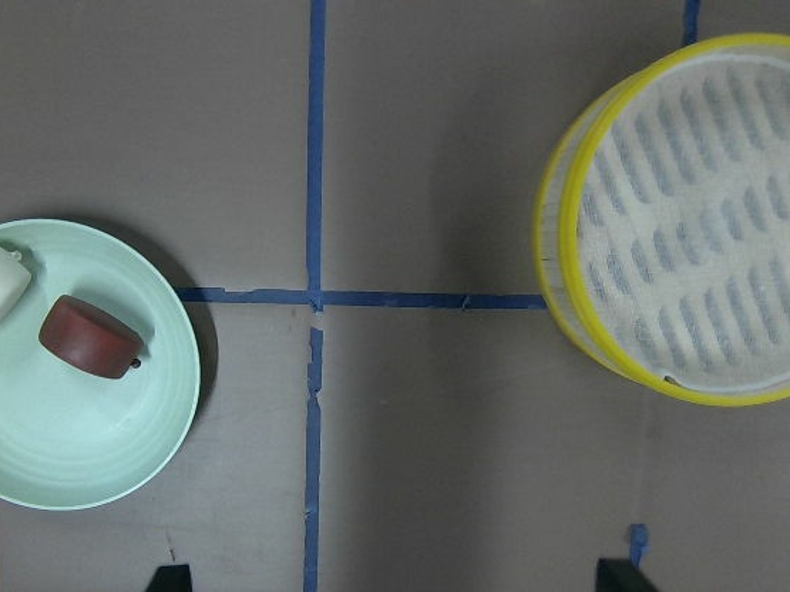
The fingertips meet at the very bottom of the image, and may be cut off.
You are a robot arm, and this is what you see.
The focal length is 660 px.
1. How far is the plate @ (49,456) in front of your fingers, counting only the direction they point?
0.312 meters.
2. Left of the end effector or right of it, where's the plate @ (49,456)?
Left.
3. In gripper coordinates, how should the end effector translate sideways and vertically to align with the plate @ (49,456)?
Left by 0.224 meters / down by 0.059 meters.
